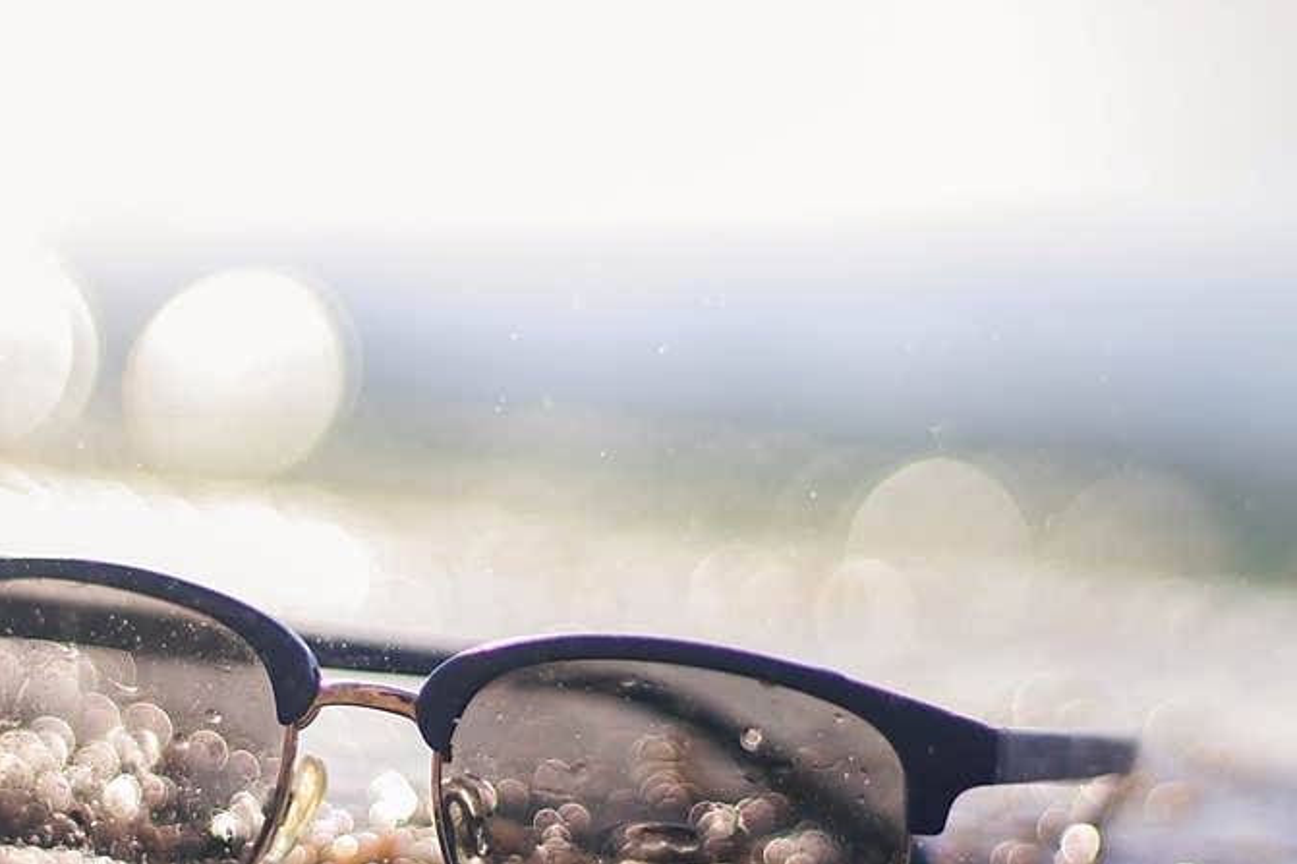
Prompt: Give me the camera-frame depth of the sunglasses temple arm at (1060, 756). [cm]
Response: 25.7

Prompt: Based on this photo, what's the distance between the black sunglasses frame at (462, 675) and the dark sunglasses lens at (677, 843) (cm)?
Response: 3.3

